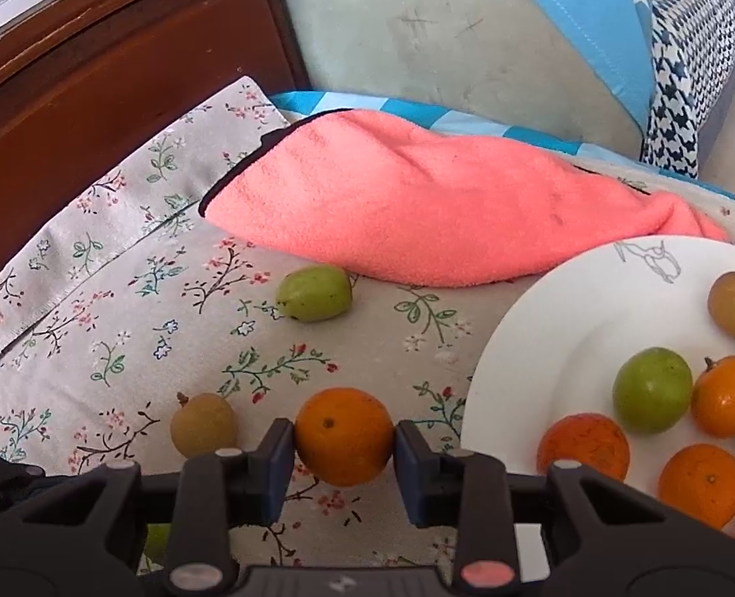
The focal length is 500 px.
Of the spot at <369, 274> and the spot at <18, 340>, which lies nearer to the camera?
The spot at <369, 274>.

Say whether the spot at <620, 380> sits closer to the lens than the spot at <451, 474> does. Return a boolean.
False

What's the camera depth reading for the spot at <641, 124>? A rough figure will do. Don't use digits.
Twenty-nine centimetres.

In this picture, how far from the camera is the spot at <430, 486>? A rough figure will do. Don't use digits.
Nine centimetres.

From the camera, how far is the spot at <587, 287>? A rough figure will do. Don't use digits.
Twenty centimetres.

